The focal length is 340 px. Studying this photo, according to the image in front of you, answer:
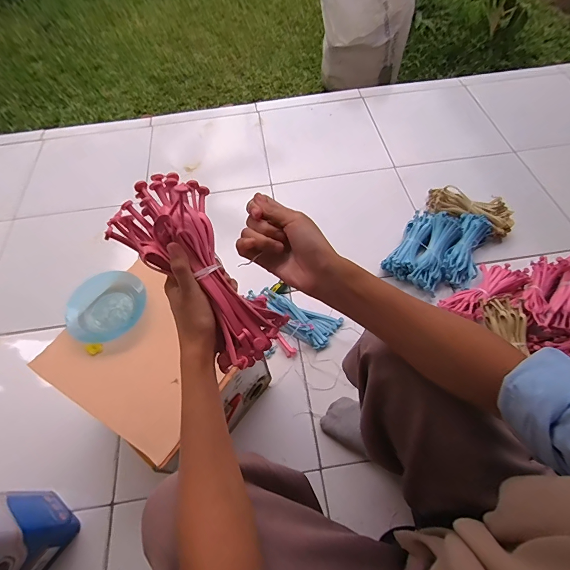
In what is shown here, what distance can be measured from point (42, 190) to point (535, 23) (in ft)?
8.261

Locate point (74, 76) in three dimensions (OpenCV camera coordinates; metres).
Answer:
(-1.105, -1.091, 1.800)

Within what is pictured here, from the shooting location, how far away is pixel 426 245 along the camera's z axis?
86.6 centimetres

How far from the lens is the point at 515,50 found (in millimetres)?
1741

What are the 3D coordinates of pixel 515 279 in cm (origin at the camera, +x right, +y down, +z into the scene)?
(52.4, -1.3, 78.1)

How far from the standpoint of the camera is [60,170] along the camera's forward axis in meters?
1.126

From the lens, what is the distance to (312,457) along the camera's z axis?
66.3 cm

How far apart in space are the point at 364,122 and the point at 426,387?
3.595 ft

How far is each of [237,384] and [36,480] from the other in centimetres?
63.4

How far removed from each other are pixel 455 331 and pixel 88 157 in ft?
4.140

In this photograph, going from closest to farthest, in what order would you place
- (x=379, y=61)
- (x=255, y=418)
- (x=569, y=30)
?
(x=255, y=418), (x=379, y=61), (x=569, y=30)

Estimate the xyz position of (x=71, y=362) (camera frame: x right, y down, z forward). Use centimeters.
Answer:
(-32.5, 11.8, 52.4)

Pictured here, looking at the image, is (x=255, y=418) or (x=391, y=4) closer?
(x=255, y=418)

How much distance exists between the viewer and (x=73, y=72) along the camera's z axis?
1815 millimetres

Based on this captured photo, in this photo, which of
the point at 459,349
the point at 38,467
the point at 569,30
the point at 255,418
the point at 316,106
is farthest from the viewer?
the point at 569,30

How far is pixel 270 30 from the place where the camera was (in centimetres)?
199.7

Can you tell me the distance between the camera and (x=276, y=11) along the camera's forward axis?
2.103 m

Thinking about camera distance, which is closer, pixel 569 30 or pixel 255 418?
pixel 255 418

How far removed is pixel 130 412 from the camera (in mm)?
494

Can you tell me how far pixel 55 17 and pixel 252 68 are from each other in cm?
133.0

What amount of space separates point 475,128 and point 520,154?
1.237 ft

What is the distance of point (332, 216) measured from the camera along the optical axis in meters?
1.005

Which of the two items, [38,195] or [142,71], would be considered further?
[142,71]
